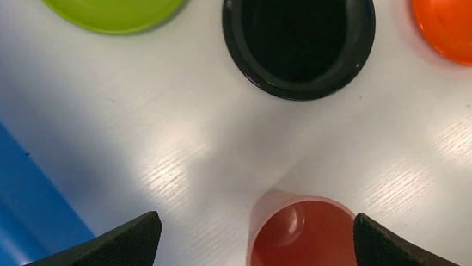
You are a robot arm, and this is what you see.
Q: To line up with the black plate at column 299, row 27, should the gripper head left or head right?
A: Right
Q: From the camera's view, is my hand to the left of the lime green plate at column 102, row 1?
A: Nope
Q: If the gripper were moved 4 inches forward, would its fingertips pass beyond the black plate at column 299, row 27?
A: Nope
